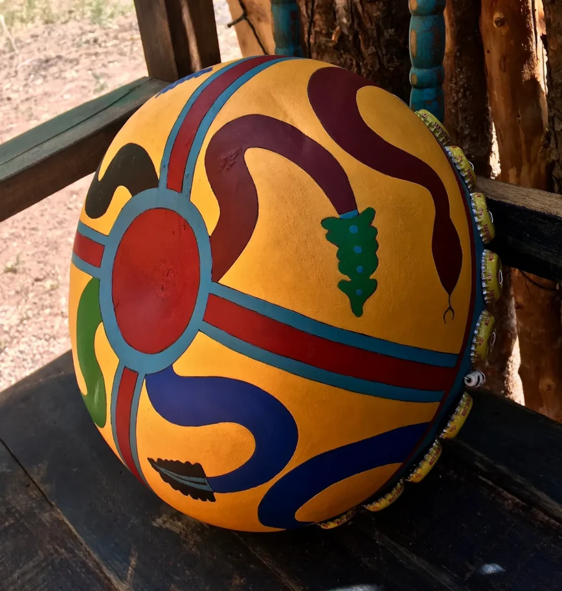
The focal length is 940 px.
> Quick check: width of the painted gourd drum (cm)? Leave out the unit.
26
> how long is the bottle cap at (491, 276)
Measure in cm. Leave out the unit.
3
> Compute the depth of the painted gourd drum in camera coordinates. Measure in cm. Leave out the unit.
50
